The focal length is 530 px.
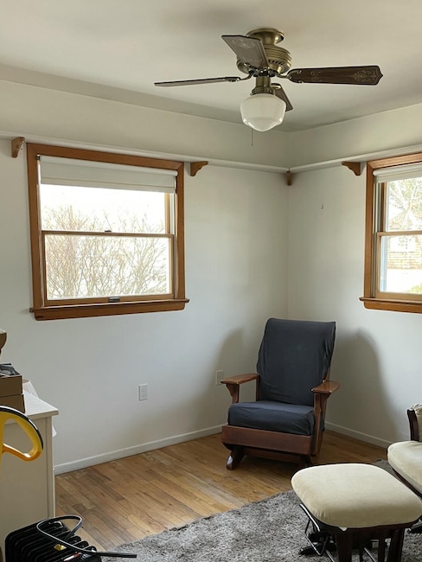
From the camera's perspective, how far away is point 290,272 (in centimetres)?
489

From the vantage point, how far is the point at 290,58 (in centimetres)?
290

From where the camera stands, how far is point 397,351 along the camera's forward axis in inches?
157

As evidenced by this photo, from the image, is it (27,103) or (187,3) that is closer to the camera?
(187,3)

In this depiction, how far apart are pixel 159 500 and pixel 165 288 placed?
1612 millimetres

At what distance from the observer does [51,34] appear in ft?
8.99

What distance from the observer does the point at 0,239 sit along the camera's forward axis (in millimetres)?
3363

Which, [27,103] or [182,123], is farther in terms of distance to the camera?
[182,123]

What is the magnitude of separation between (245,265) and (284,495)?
2.01m

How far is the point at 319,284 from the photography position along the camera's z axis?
4.60 metres

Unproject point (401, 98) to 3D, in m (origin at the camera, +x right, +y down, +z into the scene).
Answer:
(1.33, -1.27, 3.78)

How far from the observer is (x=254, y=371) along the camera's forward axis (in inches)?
183

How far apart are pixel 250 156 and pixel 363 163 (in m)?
0.95

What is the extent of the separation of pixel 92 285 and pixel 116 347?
473 mm

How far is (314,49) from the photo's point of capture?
2.96 metres

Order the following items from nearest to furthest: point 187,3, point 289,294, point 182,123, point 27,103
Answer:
point 187,3 → point 27,103 → point 182,123 → point 289,294

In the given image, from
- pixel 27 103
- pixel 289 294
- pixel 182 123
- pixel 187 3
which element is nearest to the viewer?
pixel 187 3

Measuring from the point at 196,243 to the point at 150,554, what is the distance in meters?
2.39

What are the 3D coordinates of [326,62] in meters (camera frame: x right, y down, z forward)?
(0.67, -1.25, 3.16)

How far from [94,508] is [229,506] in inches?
31.2

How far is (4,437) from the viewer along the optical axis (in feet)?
6.20

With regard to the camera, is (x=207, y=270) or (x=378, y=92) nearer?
(x=378, y=92)

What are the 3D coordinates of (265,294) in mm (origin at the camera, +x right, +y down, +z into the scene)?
(480, 121, 4735)
